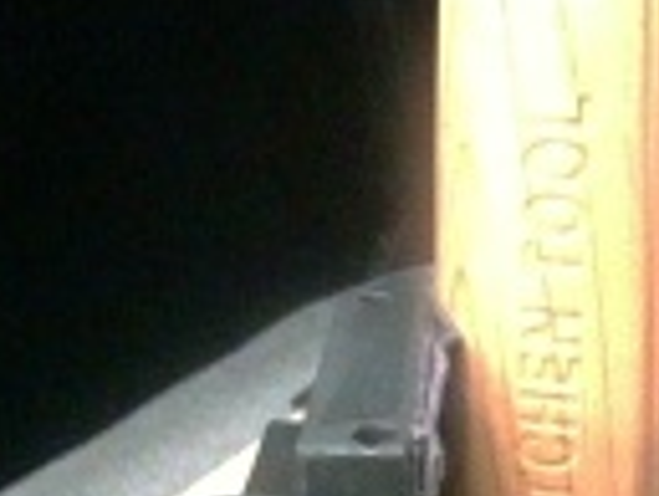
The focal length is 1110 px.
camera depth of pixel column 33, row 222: 128.1 centimeters
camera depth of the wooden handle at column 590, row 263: 8.8 centimeters
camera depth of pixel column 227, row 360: 155.0 centimeters
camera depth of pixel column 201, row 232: 143.0 centimeters
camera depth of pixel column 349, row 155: 155.0 centimeters
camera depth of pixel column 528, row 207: 8.8 centimeters
